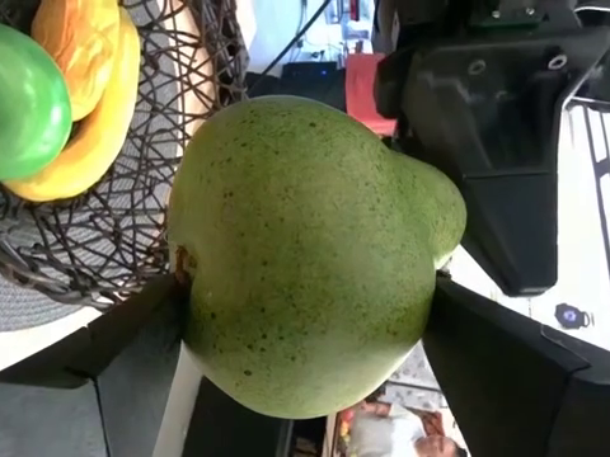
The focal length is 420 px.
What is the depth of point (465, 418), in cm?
8.4
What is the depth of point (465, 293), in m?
0.09
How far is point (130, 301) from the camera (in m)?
0.09
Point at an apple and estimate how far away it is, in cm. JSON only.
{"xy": [10, 131], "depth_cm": 20.5}
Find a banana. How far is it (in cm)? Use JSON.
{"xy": [75, 170], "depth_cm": 29.5}
